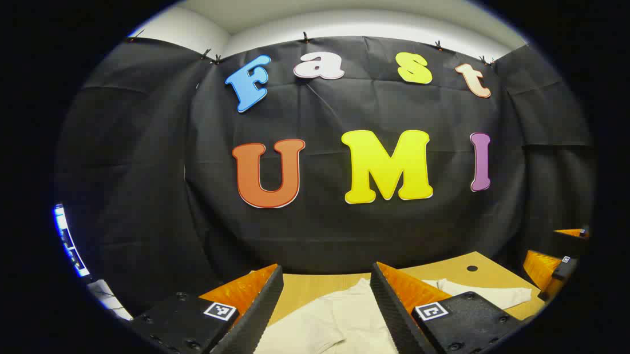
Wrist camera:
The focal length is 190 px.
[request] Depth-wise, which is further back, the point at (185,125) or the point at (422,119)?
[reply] the point at (185,125)
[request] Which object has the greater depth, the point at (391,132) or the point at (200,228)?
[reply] the point at (200,228)
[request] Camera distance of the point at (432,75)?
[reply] about 60.8 centimeters
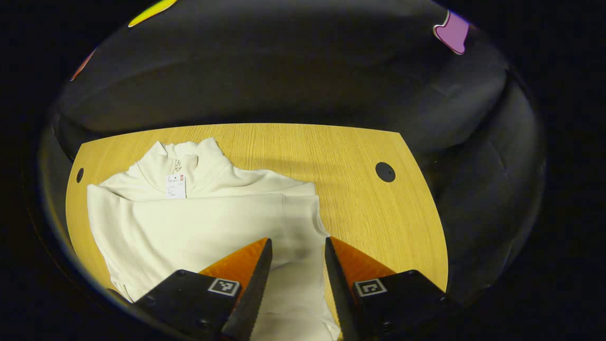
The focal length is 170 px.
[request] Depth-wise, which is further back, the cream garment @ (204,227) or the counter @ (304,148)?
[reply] the counter
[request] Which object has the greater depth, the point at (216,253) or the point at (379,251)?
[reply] the point at (379,251)
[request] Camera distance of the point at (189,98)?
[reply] about 30.0 centimeters
